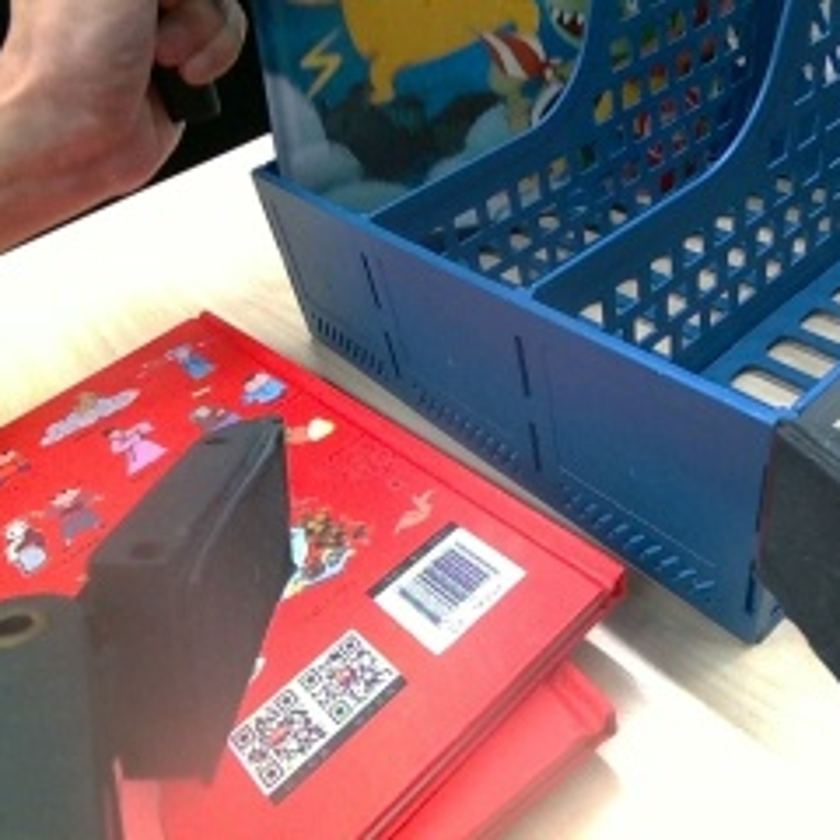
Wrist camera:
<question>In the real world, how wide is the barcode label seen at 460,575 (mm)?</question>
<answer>32</answer>
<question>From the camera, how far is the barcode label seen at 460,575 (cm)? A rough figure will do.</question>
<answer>21</answer>
